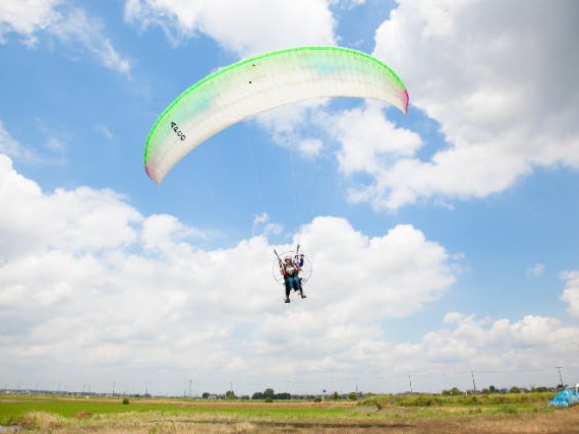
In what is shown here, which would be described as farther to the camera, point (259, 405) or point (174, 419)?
point (259, 405)

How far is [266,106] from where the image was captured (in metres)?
15.0

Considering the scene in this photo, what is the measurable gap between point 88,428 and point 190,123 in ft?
49.1

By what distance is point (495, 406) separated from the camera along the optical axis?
137 feet

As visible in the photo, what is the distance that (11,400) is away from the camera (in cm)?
5912

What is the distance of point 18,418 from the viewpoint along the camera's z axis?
942 inches

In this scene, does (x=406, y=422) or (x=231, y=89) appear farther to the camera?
(x=406, y=422)

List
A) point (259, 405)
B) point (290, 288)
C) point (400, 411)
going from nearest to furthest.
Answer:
point (290, 288) → point (400, 411) → point (259, 405)

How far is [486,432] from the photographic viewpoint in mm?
15609

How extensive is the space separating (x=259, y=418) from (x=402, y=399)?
107 ft

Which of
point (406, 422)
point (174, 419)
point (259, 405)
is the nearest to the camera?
point (406, 422)

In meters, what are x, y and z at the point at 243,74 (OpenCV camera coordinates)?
(-1.61, -5.00, 13.86)

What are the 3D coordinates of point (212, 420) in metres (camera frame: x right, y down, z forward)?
(-5.11, 13.35, 26.14)

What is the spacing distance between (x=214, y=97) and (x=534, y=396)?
54596mm

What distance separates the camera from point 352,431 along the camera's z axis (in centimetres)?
1669

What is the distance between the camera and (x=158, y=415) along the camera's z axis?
33542 millimetres

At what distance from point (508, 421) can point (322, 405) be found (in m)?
49.7

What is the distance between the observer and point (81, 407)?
46.1 m

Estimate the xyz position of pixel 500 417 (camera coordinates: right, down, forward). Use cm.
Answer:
(1244, 1182, 2363)

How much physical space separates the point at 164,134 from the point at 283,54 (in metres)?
5.51

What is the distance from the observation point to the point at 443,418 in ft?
83.0

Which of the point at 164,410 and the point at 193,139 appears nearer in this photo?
the point at 193,139

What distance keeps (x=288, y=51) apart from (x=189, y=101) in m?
3.94
